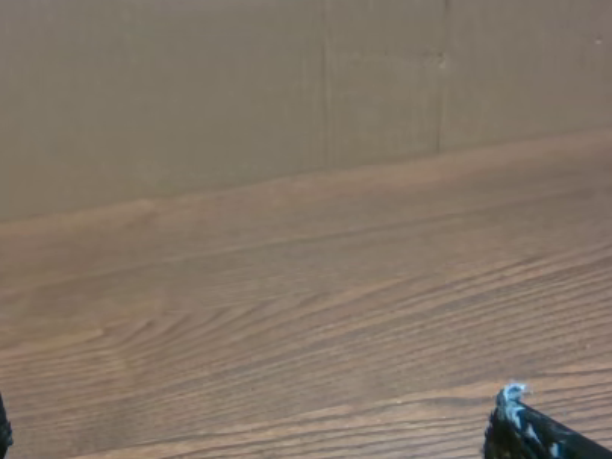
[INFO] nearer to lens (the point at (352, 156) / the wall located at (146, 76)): The wall located at (146, 76)
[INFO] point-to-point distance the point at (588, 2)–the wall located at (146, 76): 525 millimetres
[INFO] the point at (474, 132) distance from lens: 665 millimetres
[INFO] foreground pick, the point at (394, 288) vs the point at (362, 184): The point at (394, 288)
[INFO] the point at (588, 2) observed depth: 621 millimetres
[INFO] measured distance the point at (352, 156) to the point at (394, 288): 273 millimetres
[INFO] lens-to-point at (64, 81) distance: 528 millimetres
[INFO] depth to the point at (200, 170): 607 millimetres
